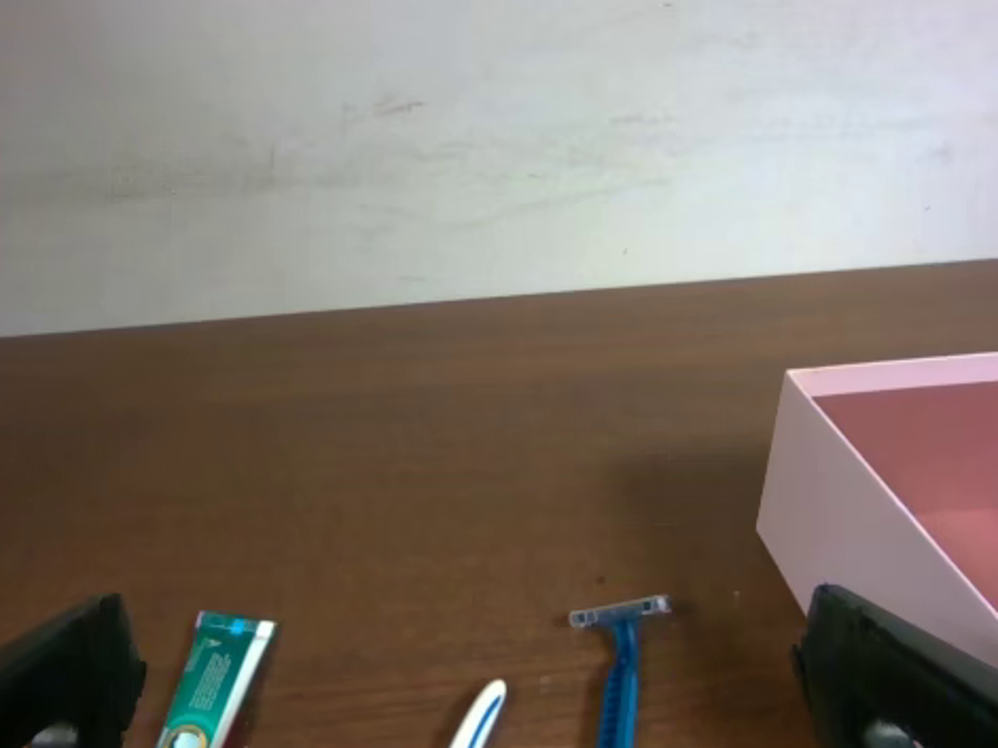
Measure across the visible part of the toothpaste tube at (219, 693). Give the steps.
Actual size ≈ 2.5 cm
Endpoints: (181, 682), (240, 700)
Size in the image = √((240 - 181)² + (700 - 682)²) = 62 px
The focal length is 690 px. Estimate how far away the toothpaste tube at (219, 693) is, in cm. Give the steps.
Depth = focal length × actual size / size in the image = 690 × 2.5 / 62 = 27.8 cm
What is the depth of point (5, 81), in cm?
50.4
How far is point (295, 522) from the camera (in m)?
0.377
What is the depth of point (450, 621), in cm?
31.0
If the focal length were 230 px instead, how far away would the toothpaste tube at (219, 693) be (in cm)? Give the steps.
Depth = focal length × actual size / size in the image = 230 × 2.5 / 62 = 9.3 cm
